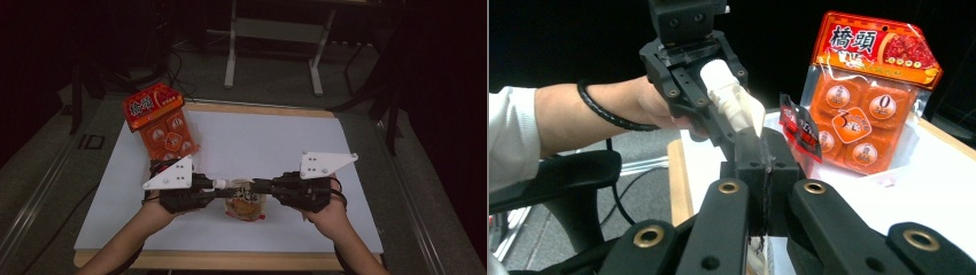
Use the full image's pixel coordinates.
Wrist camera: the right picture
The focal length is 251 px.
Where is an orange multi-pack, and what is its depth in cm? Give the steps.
Location: (868, 97)
Opposite edges: (850, 170), (888, 21)
Size in the image = sqrt((888 - 850)^2 + (170 - 21)^2) = 154 px
Physical size ≈ 24.0 cm
Depth = focal length * physical size / size in the image = 251 * 24.0 / 154 = 39.1 cm
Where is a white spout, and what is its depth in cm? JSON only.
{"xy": [730, 97], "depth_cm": 14.1}
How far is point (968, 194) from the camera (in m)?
0.389
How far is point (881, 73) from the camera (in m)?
0.386
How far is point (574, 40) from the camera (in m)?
0.980
